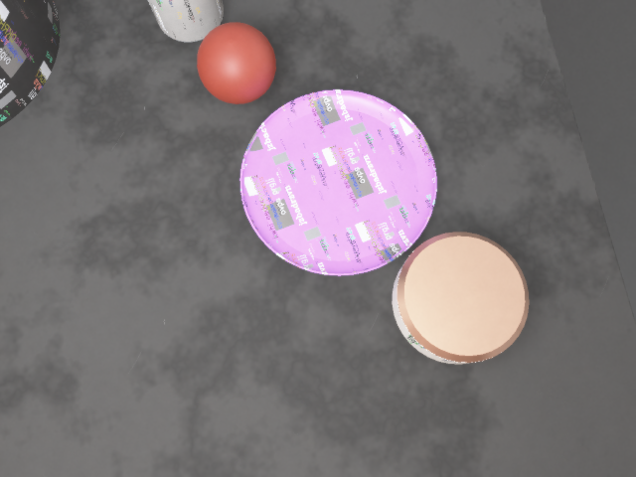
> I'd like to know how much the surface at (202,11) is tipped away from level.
approximately 90 degrees
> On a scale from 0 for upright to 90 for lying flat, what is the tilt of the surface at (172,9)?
approximately 0 degrees
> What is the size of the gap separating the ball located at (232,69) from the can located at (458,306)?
approximately 0.157 metres
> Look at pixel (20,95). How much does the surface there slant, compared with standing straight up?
approximately 6 degrees
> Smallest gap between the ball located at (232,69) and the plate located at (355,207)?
approximately 0.015 metres
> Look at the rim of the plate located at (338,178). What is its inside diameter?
approximately 0.139 metres
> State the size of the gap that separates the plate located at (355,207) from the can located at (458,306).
approximately 0.005 metres
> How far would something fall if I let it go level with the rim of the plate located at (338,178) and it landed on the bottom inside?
approximately 0.008 metres
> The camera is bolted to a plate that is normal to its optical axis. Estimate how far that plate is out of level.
approximately 14 degrees
